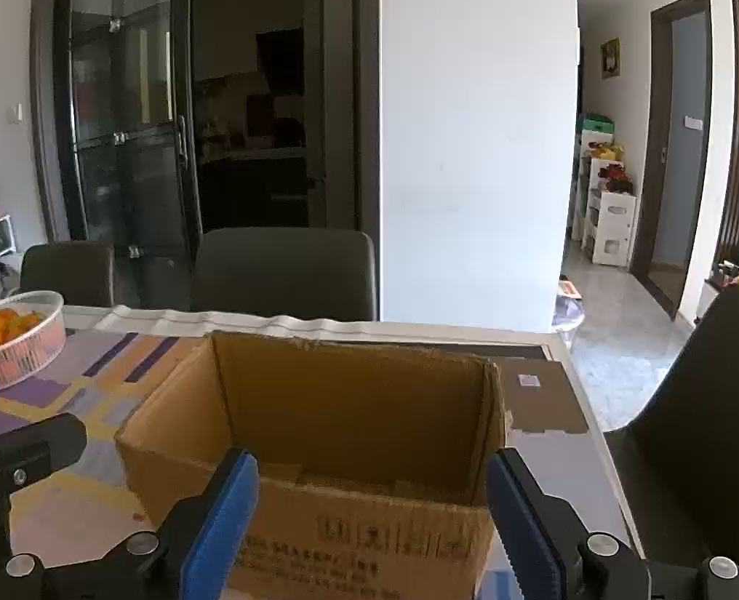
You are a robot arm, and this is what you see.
**Question:** Along the optical axis, what's the offset from the surface at (193, 557) to the surface at (665, 137) (centimetres)? Leave out the unit.
**Answer:** 260

**Question:** Along the optical axis, what's the offset from the surface at (86, 342) to the surface at (45, 209) (centimetres)? Leave out the unit.
**Answer:** 98

**Question:** Along the optical axis, what's the offset from the surface at (160, 441) to the surface at (452, 150) (centimetres)? Leave out the unit.
**Answer:** 100

**Question:** Camera-to-surface at (629, 157) range (centimetres)? Leave out the unit.
**Answer:** 307

